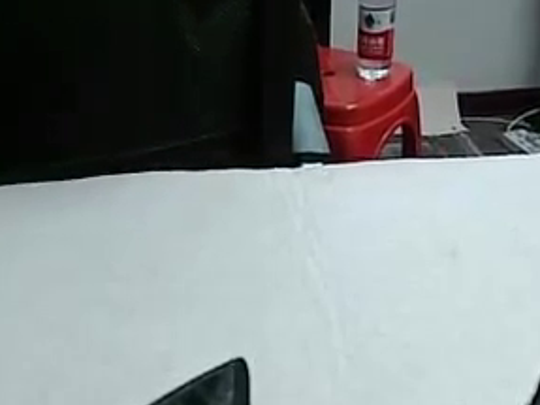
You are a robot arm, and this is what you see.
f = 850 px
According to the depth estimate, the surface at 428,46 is 216.5 cm from the camera.
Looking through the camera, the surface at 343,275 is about 44.1 cm away.
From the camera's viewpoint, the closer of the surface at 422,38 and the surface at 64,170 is the surface at 64,170.
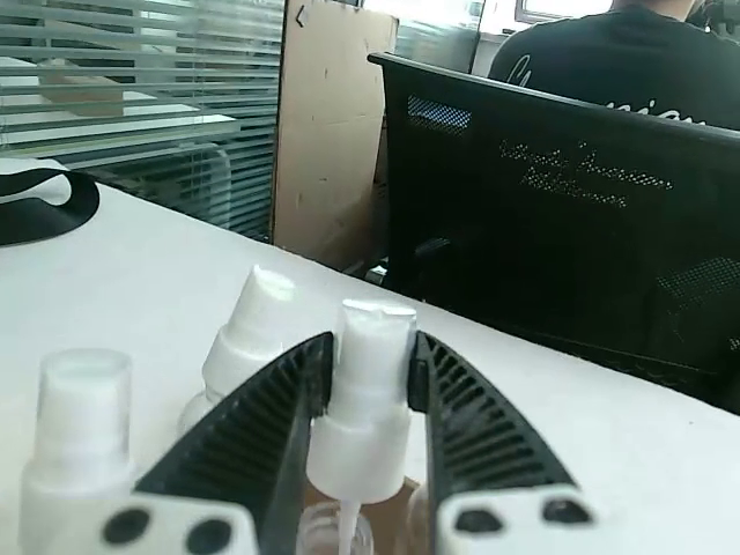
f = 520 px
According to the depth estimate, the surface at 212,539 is 7.1 cm from the camera.
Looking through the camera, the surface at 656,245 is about 55.5 cm away.
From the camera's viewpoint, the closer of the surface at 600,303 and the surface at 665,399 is the surface at 665,399.
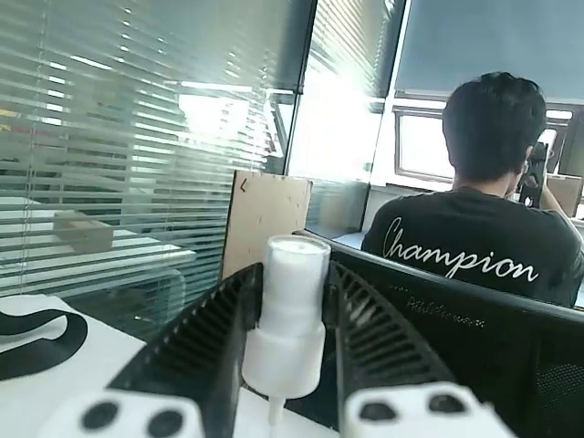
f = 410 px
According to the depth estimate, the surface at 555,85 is 189.1 cm from the camera.
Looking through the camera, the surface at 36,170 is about 77.4 cm away.
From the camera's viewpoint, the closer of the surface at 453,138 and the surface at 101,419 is the surface at 101,419.
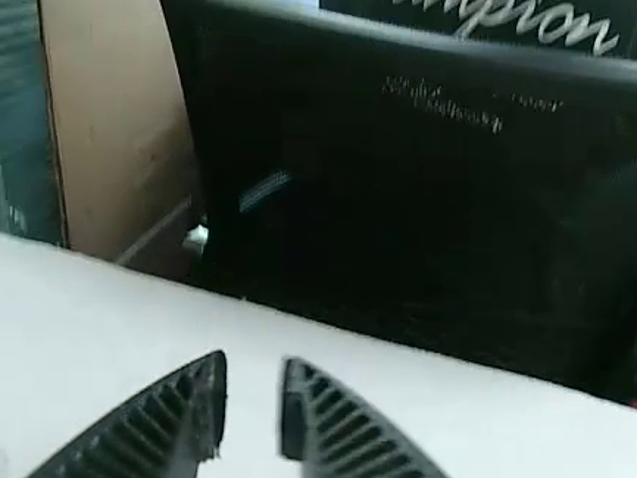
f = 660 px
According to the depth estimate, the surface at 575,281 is 61.7 cm from the camera.
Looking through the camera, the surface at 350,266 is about 66.5 cm away.
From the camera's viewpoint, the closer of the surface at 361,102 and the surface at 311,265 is the surface at 361,102.
